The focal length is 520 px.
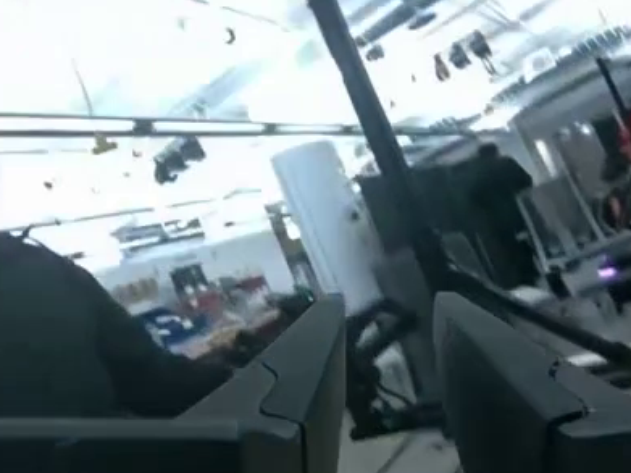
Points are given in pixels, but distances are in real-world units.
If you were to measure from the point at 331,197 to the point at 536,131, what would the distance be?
1954 millimetres

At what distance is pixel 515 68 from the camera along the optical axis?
4546 millimetres

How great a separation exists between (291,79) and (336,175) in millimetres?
875

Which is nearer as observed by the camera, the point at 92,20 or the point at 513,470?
the point at 513,470

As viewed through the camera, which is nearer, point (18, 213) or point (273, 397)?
point (273, 397)

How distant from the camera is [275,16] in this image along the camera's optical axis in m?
3.68

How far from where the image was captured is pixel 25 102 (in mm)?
3166

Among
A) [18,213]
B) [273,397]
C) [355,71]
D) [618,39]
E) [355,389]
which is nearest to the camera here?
[273,397]

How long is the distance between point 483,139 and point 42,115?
3485 mm

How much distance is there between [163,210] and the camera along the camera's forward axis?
450.3 centimetres

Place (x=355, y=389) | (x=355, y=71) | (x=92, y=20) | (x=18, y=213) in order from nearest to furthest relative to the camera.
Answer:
(x=355, y=71) < (x=355, y=389) < (x=92, y=20) < (x=18, y=213)

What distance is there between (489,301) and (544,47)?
4442 mm

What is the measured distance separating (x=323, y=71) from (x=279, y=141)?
0.68 metres

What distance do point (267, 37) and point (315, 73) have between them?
660 millimetres

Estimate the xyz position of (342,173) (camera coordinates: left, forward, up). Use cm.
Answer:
(-24.4, 453.3, 54.6)

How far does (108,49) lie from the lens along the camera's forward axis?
320.1 cm

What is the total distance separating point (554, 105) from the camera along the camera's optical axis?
455.4 centimetres

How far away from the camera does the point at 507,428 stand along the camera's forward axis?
0.07m

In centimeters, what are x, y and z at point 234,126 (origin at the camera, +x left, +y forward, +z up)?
(60.5, 399.0, 83.2)

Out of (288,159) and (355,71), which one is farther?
(288,159)

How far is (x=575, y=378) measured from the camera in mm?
67

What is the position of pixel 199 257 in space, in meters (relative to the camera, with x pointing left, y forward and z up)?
(0.984, 4.541, -0.177)

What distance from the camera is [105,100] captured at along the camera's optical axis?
3596mm
